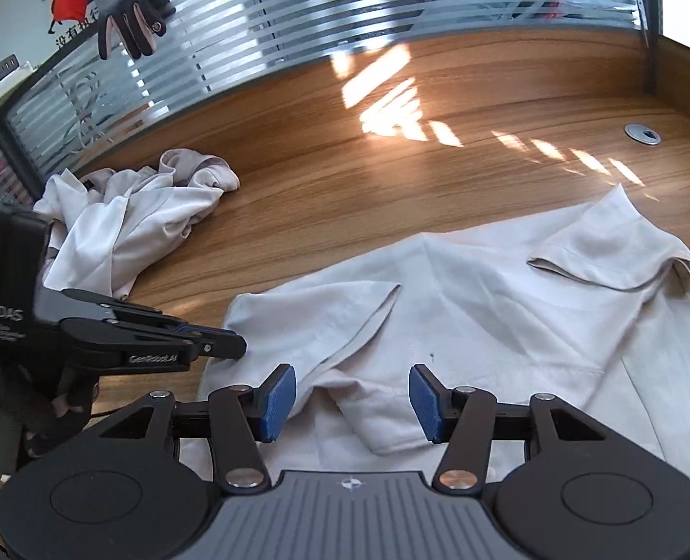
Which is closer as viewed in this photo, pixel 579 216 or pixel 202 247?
pixel 579 216

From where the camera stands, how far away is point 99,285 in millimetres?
384

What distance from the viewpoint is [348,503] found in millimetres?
50

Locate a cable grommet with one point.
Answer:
[642, 134]

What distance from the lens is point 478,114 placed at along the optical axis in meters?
0.495

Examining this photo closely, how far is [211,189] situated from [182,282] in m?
0.131

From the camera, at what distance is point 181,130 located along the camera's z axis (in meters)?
0.493

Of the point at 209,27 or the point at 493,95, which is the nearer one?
the point at 209,27

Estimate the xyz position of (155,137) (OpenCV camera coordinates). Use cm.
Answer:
(-30.1, -22.7, 49.4)

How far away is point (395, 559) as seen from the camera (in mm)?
38

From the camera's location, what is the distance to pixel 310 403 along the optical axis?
25.1cm

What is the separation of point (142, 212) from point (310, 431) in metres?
0.357

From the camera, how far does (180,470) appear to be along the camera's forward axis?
0.054 meters

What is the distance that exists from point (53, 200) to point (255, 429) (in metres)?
0.568

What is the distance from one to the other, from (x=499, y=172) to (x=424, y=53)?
0.219 m

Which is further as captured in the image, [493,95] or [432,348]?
[493,95]

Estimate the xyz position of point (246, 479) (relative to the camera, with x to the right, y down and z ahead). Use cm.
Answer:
(-1.7, 3.5, 5.5)

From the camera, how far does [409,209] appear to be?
0.377 metres
